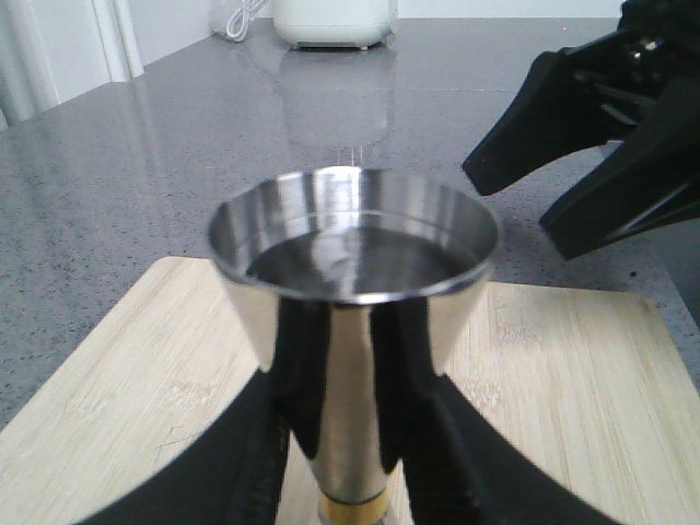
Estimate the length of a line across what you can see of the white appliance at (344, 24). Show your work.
True size ≈ 20.7 cm
Edge pixels: (275, 24), (395, 24)
Apparent size = 395 − 275 = 120 px
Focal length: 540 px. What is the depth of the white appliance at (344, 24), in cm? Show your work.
Depth = focal length × true size ÷ apparent size = 540 × 20.7 ÷ 120 = 93.2 cm
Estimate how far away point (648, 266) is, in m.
0.339
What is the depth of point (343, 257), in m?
0.106
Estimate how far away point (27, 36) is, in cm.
63.3
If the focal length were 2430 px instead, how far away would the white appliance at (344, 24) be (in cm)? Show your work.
Depth = focal length × true size ÷ apparent size = 2430 × 20.7 ÷ 120 = 419.2 cm
